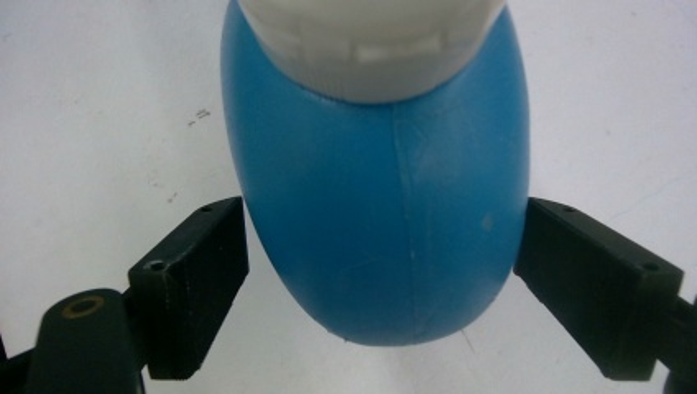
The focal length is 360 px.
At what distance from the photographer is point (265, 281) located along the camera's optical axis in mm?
210

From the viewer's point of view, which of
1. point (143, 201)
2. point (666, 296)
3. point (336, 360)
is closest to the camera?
point (666, 296)

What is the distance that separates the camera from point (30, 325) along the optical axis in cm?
20.9

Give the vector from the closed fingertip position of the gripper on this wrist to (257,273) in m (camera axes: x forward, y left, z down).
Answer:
(0.099, 0.062, 0.039)

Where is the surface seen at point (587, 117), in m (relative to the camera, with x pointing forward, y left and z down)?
(0.224, -0.151, -0.050)

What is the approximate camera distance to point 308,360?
0.199 m

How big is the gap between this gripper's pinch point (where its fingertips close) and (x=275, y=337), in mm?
126

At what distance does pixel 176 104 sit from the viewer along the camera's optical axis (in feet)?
0.785

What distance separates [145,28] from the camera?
255mm

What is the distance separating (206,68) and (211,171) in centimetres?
7.5

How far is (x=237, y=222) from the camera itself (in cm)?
10.0

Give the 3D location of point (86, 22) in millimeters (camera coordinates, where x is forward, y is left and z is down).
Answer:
(258, 190, -127)

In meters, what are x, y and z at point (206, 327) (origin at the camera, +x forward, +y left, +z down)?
(0.078, 0.031, 0.029)

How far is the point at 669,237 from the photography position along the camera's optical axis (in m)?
0.205

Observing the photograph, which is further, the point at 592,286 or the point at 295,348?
the point at 295,348

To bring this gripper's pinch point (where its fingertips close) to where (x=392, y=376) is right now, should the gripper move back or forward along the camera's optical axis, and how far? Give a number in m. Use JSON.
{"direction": "forward", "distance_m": 0.082}

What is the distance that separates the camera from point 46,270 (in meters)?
0.217

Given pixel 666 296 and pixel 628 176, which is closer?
pixel 666 296

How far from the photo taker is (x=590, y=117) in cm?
22.4

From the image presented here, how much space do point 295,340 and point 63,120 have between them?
0.214 m

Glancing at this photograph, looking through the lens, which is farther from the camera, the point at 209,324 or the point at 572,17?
the point at 572,17

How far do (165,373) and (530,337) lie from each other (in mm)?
190

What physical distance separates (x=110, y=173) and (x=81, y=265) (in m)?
0.059

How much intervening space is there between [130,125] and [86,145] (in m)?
0.032

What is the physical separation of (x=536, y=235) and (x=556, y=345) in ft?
0.462

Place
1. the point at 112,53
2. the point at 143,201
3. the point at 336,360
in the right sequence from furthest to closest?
the point at 112,53 > the point at 143,201 > the point at 336,360

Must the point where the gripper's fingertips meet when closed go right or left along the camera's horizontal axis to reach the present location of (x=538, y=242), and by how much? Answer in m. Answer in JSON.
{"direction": "right", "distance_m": 0.041}
